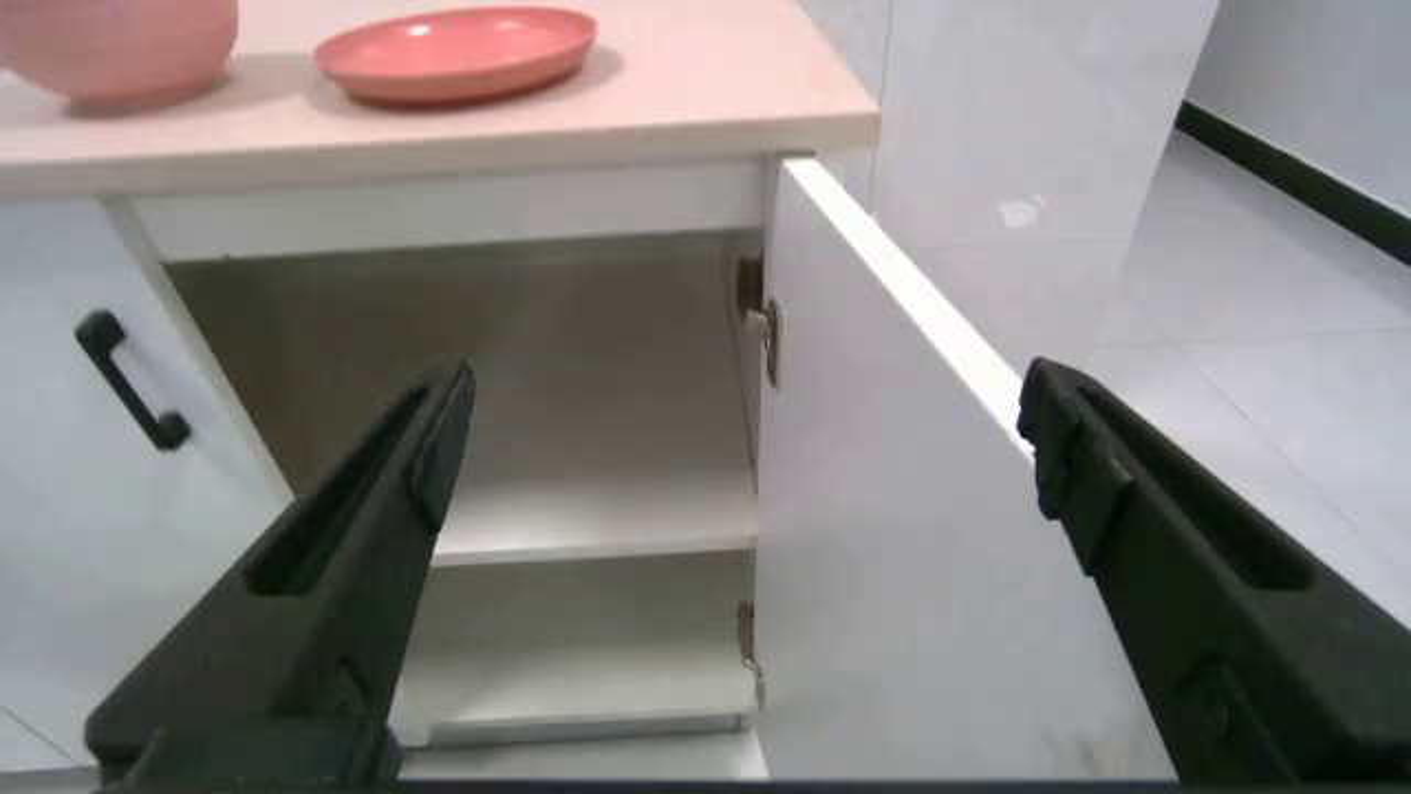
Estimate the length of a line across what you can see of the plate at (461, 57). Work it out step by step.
True size ~ 15.0 cm
Endpoints: (322, 73), (594, 43)
Size in the image = sqrt((594 - 322)**2 + (73 - 43)**2) = 274 px
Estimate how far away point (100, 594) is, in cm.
60.1
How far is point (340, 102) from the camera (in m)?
0.41
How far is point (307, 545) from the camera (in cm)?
8.5
